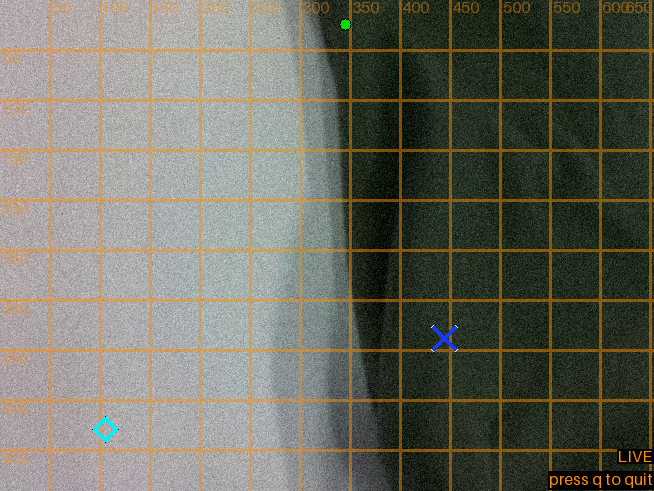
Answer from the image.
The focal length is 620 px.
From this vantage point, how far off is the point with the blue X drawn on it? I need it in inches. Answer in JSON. {"answer_in": 7.9}
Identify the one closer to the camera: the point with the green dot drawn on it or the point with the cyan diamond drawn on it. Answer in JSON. {"answer": "point with the cyan diamond drawn on it"}
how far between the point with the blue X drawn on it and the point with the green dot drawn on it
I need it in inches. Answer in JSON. {"answer_in": 4.2}
